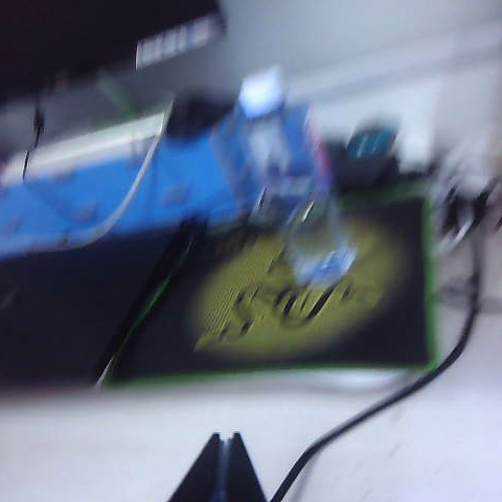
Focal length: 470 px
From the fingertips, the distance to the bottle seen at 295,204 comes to 306 mm.
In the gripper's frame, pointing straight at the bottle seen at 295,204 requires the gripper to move down.
